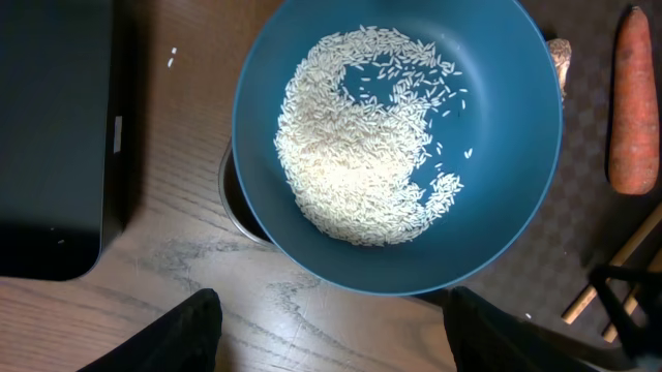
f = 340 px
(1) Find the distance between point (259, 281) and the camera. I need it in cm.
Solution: 26.1 centimetres.
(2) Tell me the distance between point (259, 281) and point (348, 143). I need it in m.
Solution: 0.127 metres.
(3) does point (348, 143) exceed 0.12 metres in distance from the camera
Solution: Yes.
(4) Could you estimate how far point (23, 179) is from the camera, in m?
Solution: 0.228 metres.
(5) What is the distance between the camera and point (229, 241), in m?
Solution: 0.252 metres.
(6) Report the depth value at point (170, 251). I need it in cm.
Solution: 24.9 centimetres.
